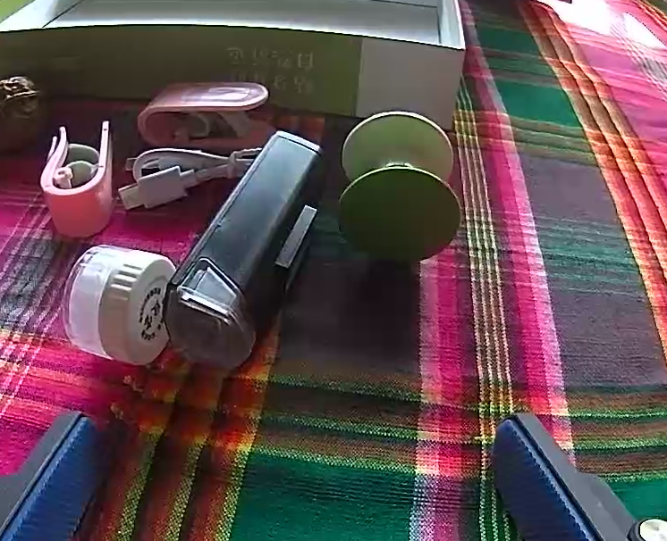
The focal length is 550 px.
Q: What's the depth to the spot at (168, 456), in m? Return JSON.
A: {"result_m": 0.114}
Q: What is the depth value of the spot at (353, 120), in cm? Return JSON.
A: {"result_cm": 20.9}
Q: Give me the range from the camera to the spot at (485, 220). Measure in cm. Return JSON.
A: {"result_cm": 17.5}
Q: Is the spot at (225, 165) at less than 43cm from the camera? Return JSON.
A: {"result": true}
